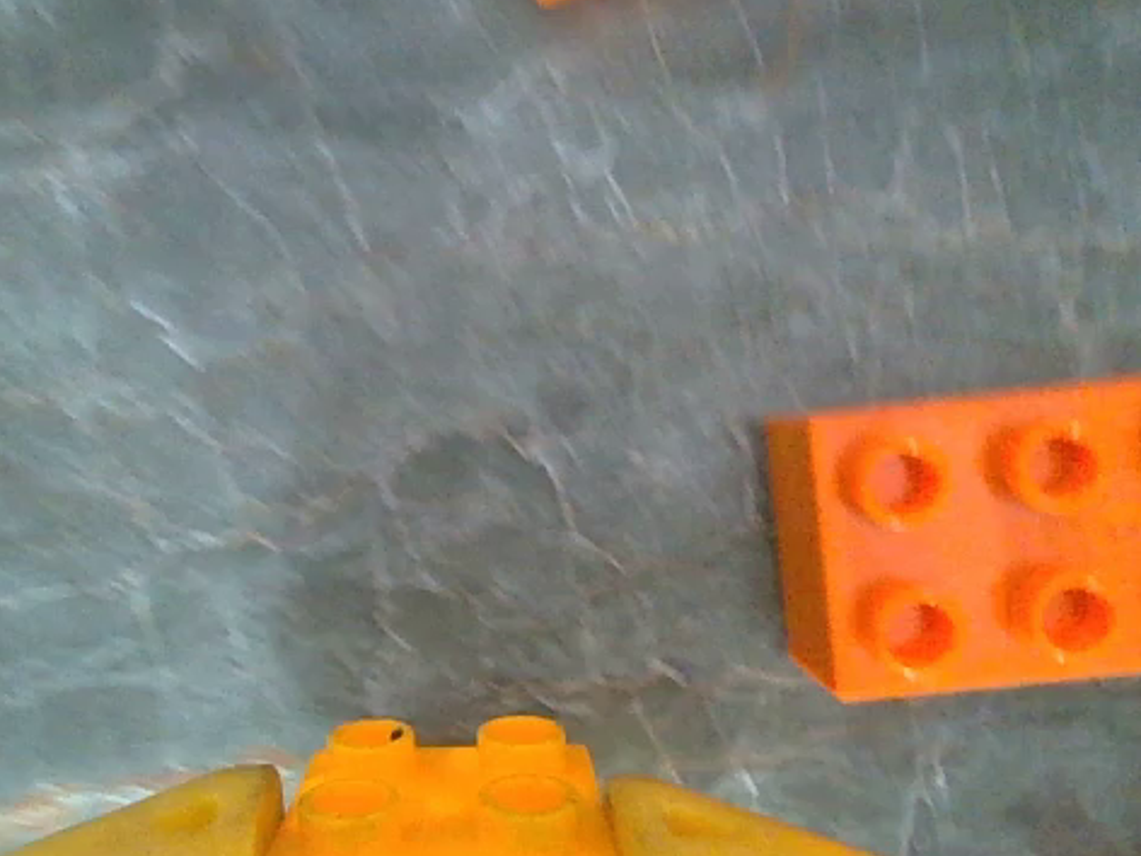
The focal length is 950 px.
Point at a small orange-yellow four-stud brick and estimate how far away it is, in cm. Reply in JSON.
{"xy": [436, 833], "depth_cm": 8.2}
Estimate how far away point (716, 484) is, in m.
0.122
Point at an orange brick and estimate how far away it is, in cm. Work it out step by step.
Pixel: (997, 535)
Endpoints: (987, 393), (1017, 684)
Span in the image = √((1017 - 987)² + (684 - 393)²) = 293 px
True span ≈ 3.1 cm
Distance = focal length × true span / span in the image = 950 × 3.1 / 293 = 10.1 cm
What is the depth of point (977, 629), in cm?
10.1
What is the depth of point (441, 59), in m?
0.122
